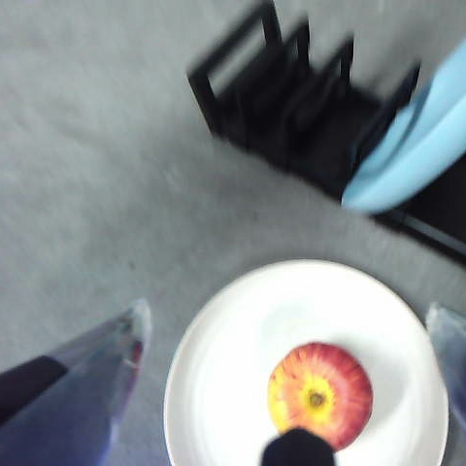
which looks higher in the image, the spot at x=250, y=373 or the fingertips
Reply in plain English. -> The fingertips are higher in the image.
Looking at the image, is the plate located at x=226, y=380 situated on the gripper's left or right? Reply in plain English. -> Relative to the end effector, the plate located at x=226, y=380 falls on the left.
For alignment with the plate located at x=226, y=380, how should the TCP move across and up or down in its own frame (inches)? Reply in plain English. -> Aligning the claw with the plate located at x=226, y=380 in the gripper's frame takes 1.9in to the left and 6.2in down.
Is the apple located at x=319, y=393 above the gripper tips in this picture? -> No.
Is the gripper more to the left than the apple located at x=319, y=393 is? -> yes
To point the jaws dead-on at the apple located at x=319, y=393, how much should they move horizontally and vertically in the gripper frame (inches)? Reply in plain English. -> To center the apple located at x=319, y=393 on the tool axis, the gripper moves 0.7in to the right and 4.7in down.
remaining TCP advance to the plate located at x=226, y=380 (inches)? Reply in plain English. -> Along where the gripper points, the separation between its tips and the plate located at x=226, y=380 is 6.3in.
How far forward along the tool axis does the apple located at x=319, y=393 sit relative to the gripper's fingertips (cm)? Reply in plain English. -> The forward distance from the fingertips along the gripper's axis to the apple located at x=319, y=393 is 10.2cm.
